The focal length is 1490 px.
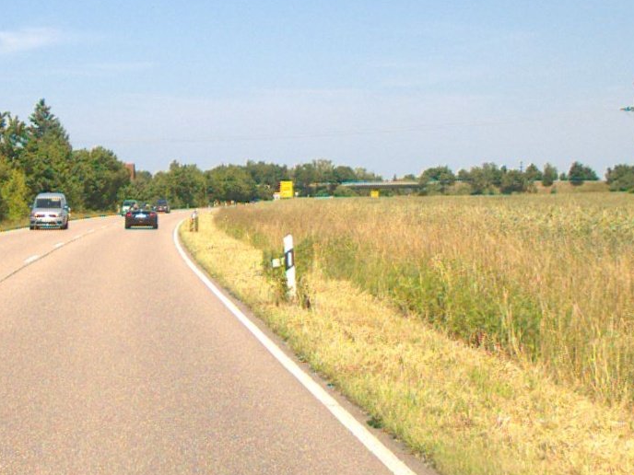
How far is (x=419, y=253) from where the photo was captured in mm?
23268

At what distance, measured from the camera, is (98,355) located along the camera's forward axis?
14.3 m

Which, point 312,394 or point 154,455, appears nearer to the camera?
point 154,455

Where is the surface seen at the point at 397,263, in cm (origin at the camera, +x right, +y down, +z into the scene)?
(122, 38, 2338)

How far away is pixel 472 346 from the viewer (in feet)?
51.4

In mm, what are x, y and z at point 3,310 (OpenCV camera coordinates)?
(-4220, 951, 19798)

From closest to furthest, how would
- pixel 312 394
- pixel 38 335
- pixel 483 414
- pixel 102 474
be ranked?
pixel 102 474 < pixel 483 414 < pixel 312 394 < pixel 38 335

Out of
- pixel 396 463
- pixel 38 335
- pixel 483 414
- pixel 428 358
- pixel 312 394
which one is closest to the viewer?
pixel 396 463

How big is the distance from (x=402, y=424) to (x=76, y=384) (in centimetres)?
328

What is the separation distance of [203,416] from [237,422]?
30 centimetres

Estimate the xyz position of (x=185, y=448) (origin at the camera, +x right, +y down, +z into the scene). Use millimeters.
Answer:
(-811, 1242, 9176)

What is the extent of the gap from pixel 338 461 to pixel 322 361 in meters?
4.79

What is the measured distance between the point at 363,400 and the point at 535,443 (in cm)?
243

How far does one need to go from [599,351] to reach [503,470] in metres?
4.84

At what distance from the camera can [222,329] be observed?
17.4 meters

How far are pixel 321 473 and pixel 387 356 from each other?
5316 millimetres

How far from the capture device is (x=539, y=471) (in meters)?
8.16

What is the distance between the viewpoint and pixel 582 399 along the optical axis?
1184cm

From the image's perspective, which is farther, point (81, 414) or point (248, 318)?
point (248, 318)

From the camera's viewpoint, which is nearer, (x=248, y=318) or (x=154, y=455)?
(x=154, y=455)

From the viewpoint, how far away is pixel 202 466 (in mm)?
8509

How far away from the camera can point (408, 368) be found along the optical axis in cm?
1275

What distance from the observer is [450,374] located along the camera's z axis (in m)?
12.9
